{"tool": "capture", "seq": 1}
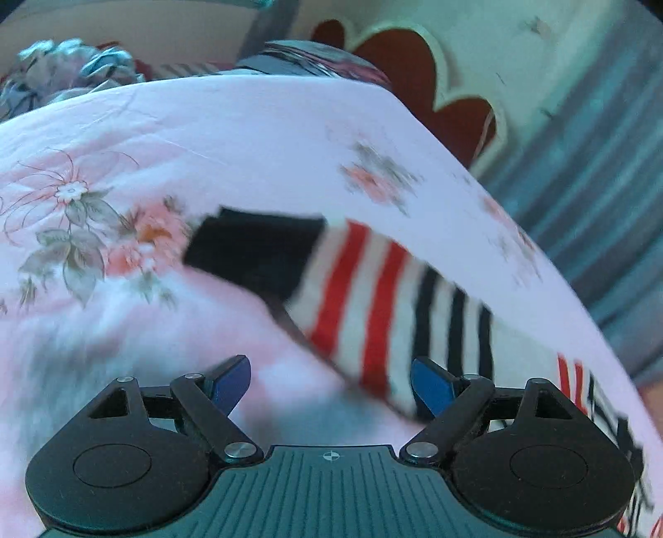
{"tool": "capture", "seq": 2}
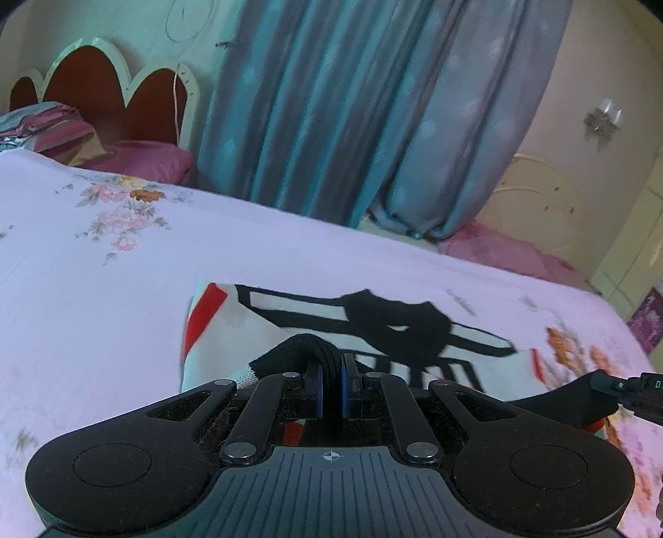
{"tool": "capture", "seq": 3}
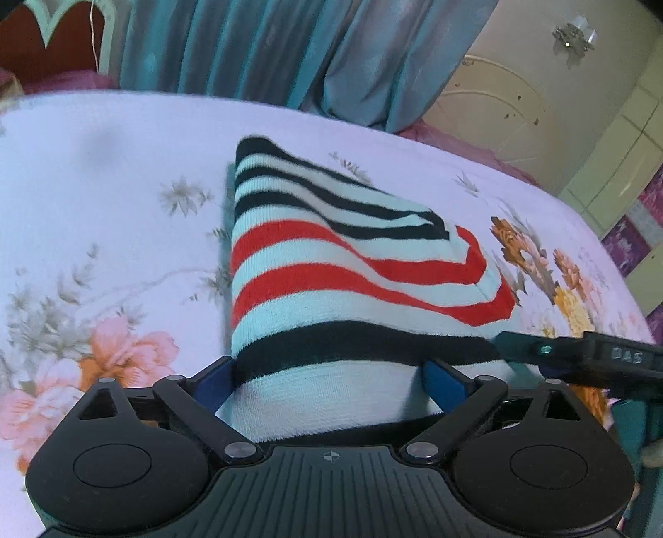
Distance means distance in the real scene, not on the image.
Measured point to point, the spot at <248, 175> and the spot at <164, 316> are 0.125 m apart.
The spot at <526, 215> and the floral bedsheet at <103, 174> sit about 0.670 m from each other.
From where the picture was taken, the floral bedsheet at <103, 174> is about 0.212 m away.
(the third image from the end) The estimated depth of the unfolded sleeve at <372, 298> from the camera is 0.178 m.
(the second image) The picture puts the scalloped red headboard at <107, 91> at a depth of 0.977 m.
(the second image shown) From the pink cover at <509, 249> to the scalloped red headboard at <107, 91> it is 2.308 m.
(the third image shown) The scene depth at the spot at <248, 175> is 0.225 m.
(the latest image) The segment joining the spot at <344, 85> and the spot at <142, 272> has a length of 1.287 m.
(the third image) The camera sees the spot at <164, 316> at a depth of 0.167 m.
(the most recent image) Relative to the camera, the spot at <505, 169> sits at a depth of 1.636 m.
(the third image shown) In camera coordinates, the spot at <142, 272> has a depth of 0.176 m.
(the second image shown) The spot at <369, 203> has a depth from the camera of 1.457 m.
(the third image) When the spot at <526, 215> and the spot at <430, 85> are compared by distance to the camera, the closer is the spot at <526, 215>.
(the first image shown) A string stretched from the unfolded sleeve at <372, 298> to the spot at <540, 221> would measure 1.455 m.
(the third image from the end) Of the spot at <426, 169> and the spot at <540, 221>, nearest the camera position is the spot at <426, 169>.
